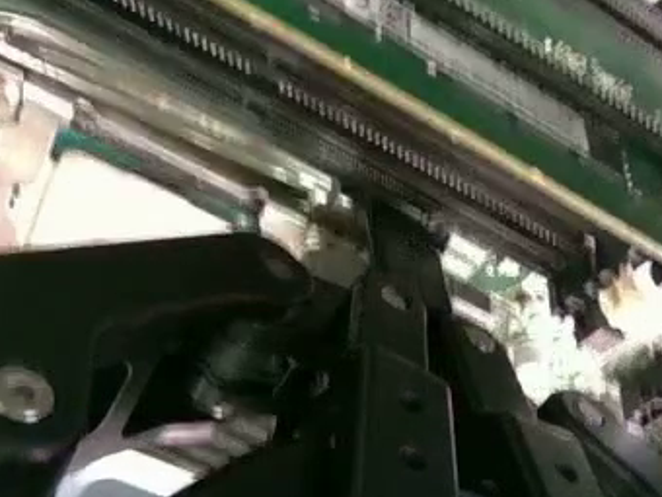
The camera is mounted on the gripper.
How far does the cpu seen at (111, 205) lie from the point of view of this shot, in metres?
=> 0.155 m
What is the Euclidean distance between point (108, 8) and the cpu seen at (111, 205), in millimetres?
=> 40 mm
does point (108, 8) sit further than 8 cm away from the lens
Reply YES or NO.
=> YES
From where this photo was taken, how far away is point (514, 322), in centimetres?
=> 17.4 cm
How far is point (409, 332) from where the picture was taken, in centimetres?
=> 11.3 cm
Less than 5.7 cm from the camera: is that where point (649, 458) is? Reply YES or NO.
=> NO
